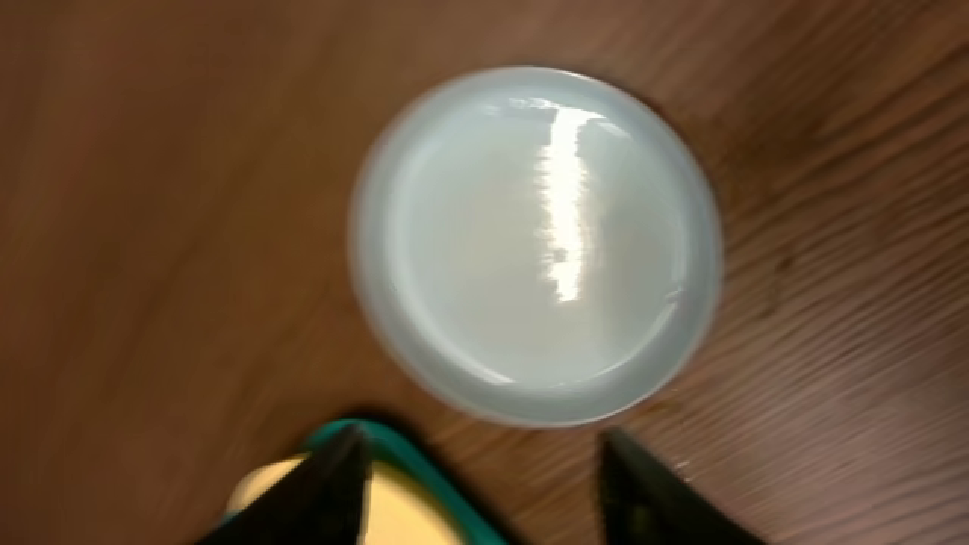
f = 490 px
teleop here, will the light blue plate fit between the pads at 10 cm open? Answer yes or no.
no
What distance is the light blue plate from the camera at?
Looks like 26.3 cm.
